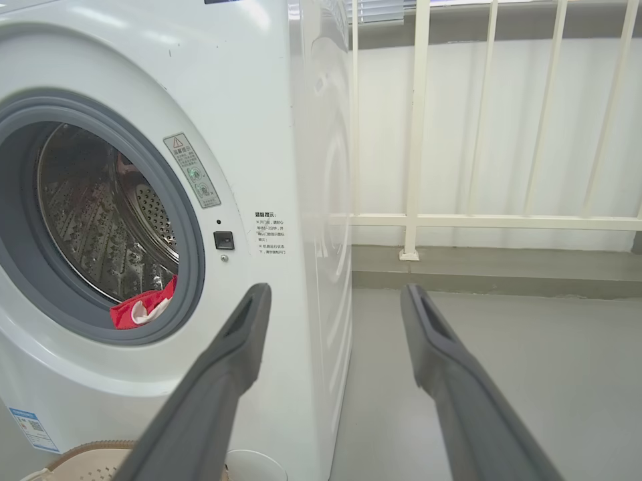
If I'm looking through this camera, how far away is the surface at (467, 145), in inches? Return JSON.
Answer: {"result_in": 48.7}
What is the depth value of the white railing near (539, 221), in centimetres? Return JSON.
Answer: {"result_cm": 119.1}
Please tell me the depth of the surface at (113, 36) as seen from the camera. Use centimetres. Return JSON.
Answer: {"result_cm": 31.3}
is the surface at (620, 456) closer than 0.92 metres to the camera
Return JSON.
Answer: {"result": true}
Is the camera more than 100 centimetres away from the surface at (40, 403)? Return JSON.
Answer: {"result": false}
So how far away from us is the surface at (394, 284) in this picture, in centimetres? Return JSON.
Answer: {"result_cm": 121.3}
